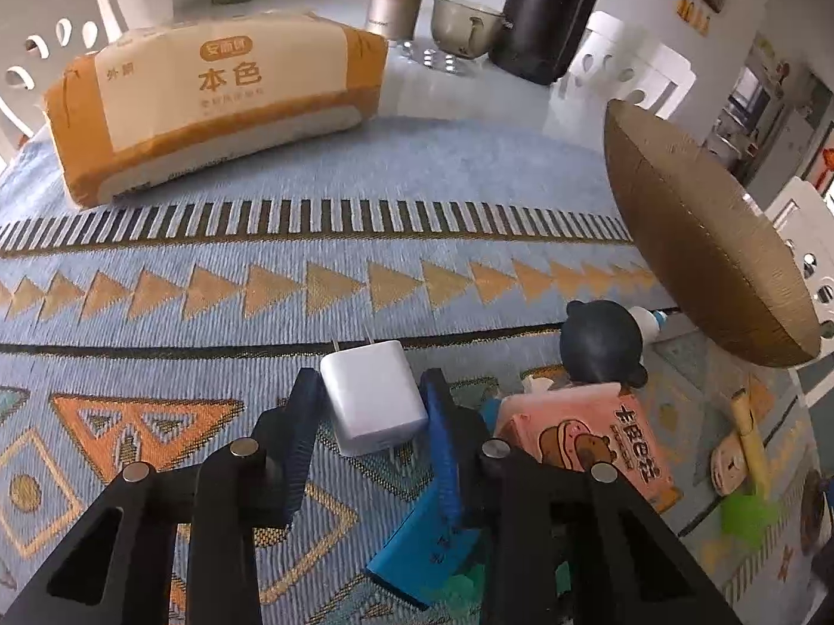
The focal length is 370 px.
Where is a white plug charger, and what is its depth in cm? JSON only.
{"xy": [372, 399], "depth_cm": 10.4}
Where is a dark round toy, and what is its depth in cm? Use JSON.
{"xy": [602, 343], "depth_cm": 12.5}
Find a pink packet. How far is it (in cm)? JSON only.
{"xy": [593, 441], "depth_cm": 8.9}
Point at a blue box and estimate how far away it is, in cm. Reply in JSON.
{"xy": [426, 554], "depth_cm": 8.6}
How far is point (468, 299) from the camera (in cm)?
16.4
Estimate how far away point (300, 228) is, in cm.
17.5
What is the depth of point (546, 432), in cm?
9.3
